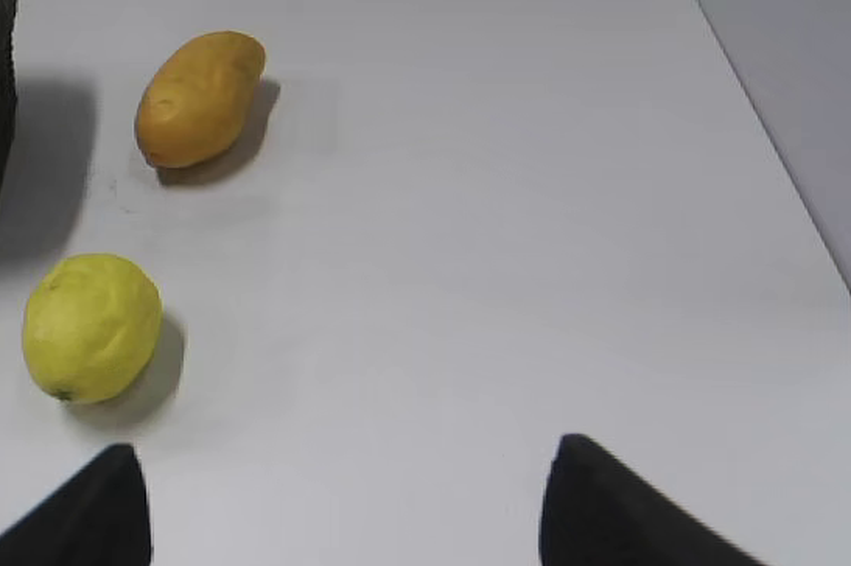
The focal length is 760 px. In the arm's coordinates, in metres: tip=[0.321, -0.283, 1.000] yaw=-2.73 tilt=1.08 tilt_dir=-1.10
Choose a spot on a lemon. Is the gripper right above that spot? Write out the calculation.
Lemon: at (94, 328)
Where the gripper would land: below the image
Gap right in the image ≈ -0.140 m
Gap up in the image ≈ 0.184 m
Image right, in the arm's axes = (cos(yaw), sin(yaw)) = (cos(-2.73), sin(-2.73)) = (-0.916, -0.400)
Image up, in the arm's axes = (-sin(yaw), cos(yaw)) = (0.400, -0.916)
Move = gap right × image right + gap up × image up = -0.140 × (-0.916, -0.400) + 0.184 × (0.400, -0.916) = (0.202, -0.113) m
New position = tip + move = (0.321, -0.283) + (0.202, -0.113) = (0.523, -0.396) m
Distance to move = √(0.202² + (-0.113)²) = 0.231 m
Lined up (within 0.02 m)? 0.231 ≥ 0.02, so no
